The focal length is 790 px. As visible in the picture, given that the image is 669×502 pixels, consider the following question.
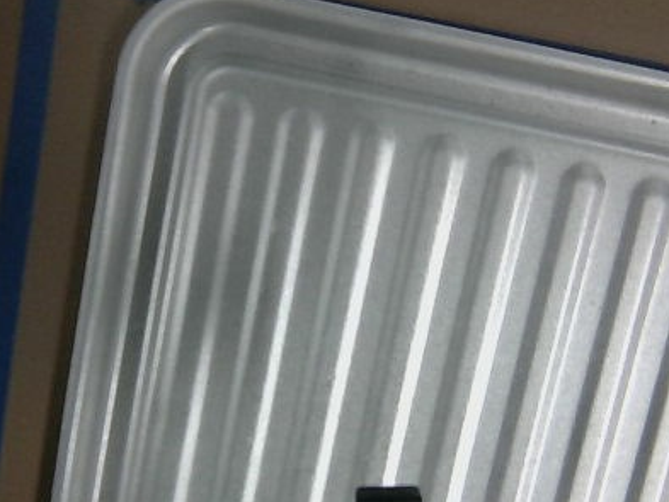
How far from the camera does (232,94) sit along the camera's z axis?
224 mm

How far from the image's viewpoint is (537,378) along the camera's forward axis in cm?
22.9

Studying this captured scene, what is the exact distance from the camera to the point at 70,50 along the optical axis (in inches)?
8.85

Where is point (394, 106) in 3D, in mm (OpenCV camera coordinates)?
(17, -40, 223)

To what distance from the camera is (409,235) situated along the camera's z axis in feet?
0.742

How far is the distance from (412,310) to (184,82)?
0.091 meters

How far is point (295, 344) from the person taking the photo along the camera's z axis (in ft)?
0.753

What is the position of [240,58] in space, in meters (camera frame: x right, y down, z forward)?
(-0.026, -0.053, 0.222)

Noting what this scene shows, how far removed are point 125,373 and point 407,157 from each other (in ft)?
0.338

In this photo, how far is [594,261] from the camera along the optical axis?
0.226 metres

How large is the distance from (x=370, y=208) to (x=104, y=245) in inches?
2.96

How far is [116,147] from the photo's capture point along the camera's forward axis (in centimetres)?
21.6

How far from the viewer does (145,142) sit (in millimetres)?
222

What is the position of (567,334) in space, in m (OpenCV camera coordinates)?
(0.067, 0.024, 0.228)

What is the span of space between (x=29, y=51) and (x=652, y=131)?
176 mm

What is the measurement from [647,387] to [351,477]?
90 millimetres

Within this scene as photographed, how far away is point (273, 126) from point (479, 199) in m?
0.062

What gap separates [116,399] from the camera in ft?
0.759
